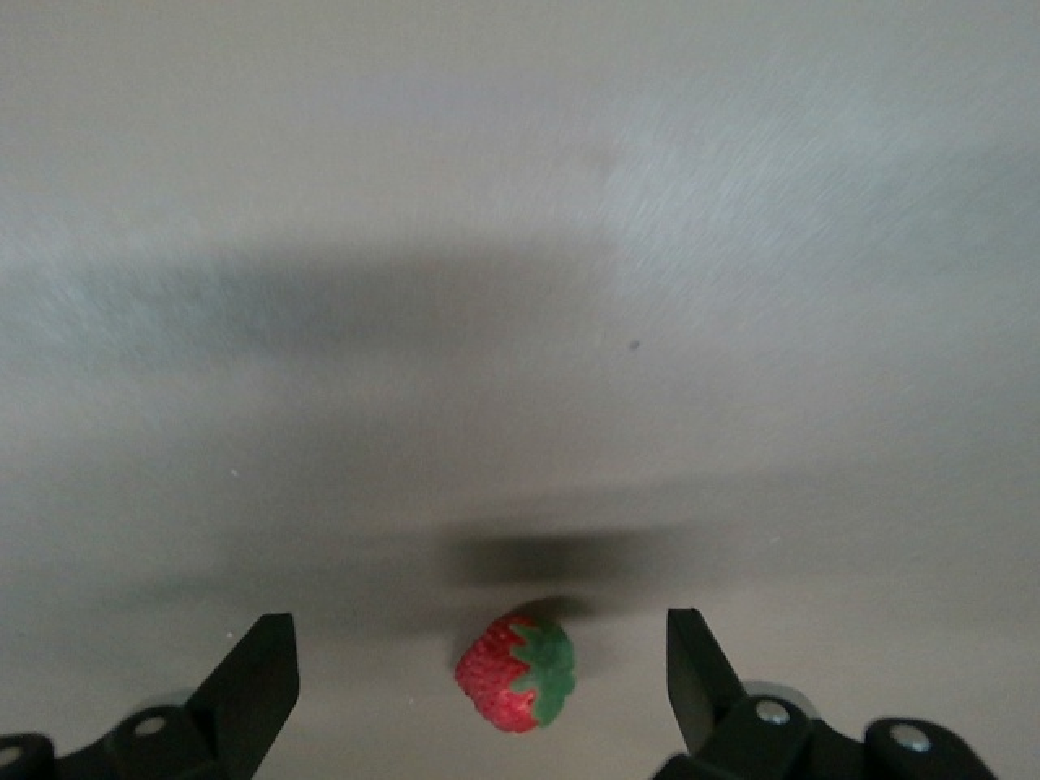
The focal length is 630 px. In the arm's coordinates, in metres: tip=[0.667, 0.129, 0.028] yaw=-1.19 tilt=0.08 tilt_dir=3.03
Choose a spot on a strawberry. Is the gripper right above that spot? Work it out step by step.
Strawberry: pixel (514, 673)
Where the gripper would land: (491, 567)
Error right in the picture ≈ 0.008 m
Error up in the picture ≈ -0.023 m
Picture right, in the arm's axes = (cos(yaw), sin(yaw)) = (cos(-1.19), sin(-1.19)) = (0.372, -0.928)
Picture up, in the arm's axes = (-sin(yaw), cos(yaw)) = (0.928, 0.372)
Move = error right · picture right + error up · picture up = 0.008 · (0.372, -0.928) + (-0.023) · (0.928, 0.372) = (-0.018, -0.016) m
Goal = tip + move = (0.667, 0.129) + (-0.018, -0.016) = (0.649, 0.113) m
Distance to move = √((-0.018)² + (-0.016)²) = 0.024 m
Lined up (within 0.02 m)? 0.024 ≥ 0.02, so no
